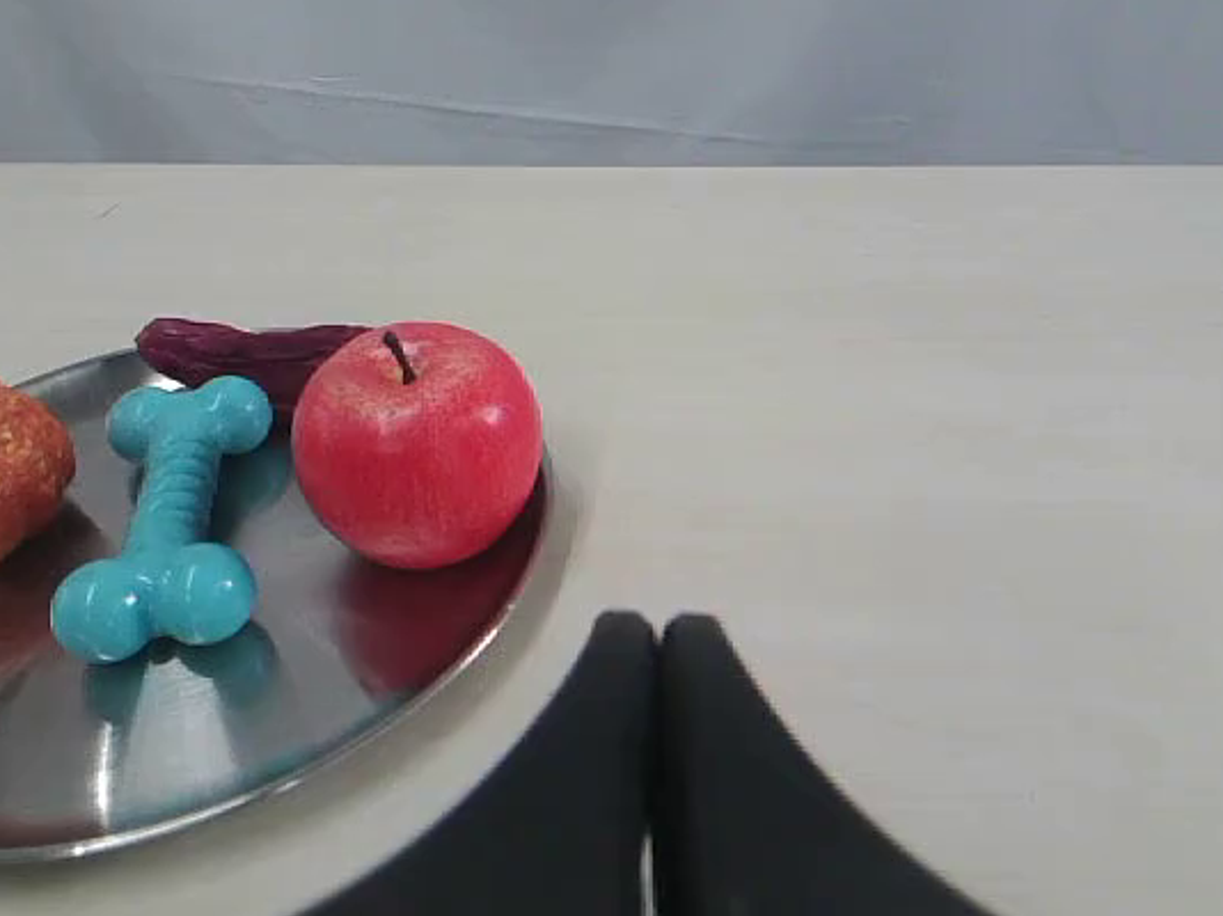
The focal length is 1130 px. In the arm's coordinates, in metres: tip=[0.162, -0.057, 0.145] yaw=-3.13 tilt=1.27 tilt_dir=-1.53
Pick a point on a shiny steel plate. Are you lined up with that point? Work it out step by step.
Shiny steel plate: at (200, 743)
Spot straight below the gripper: below the image
Gap right in the image: about -0.139 m
Gap up in the image: about 0.129 m
Image right, in the arm's axes = (cos(yaw), sin(yaw)) = (cos(-3.13), sin(-3.13)) = (-1.000, -0.012)
Image up, in the arm's axes = (-sin(yaw), cos(yaw)) = (0.012, -1.000)
Move = gap right * image right + gap up * image up = -0.139 * (-1.000, -0.012) + 0.129 * (0.012, -1.000) = (0.141, -0.127) m
New position = tip + move = (0.162, -0.057) + (0.141, -0.127) = (0.303, -0.184) m
Distance to move = sqrt(0.141^2 + (-0.127)^2) = 0.190 m
Lined up (within 0.02 m)? 0.190 >= 0.02, so no
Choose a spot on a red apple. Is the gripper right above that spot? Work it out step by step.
Red apple: at (417, 443)
Spot straight below the gripper: below the image
Gap right in the image: about -0.076 m
Gap up in the image: about 0.197 m
Image right, in the arm's axes = (cos(yaw), sin(yaw)) = (cos(-3.13), sin(-3.13)) = (-1.000, -0.012)
Image up, in the arm's axes = (-sin(yaw), cos(yaw)) = (0.012, -1.000)
Move = gap right * image right + gap up * image up = -0.076 * (-1.000, -0.012) + 0.197 * (0.012, -1.000) = (0.078, -0.196) m
New position = tip + move = (0.162, -0.057) + (0.078, -0.196) = (0.240, -0.253) m
Distance to move = sqrt(0.078^2 + (-0.196)^2) = 0.211 m
Lined up (within 0.02 m)? 0.211 >= 0.02, so no
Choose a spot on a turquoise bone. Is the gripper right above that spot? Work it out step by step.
Turquoise bone: at (166, 525)
Spot straight below the gripper: below the image
Gap right in the image: about -0.167 m
Gap up in the image: about 0.202 m
Image right, in the arm's axes = (cos(yaw), sin(yaw)) = (cos(-3.13), sin(-3.13)) = (-1.000, -0.012)
Image up, in the arm's axes = (-sin(yaw), cos(yaw)) = (0.012, -1.000)
Move = gap right * image right + gap up * image up = -0.167 * (-1.000, -0.012) + 0.202 * (0.012, -1.000) = (0.169, -0.200) m
New position = tip + move = (0.162, -0.057) + (0.169, -0.200) = (0.331, -0.257) m
Distance to move = sqrt(0.169^2 + (-0.200)^2) = 0.262 m
Lined up (within 0.02 m)? 0.262 >= 0.02, so no
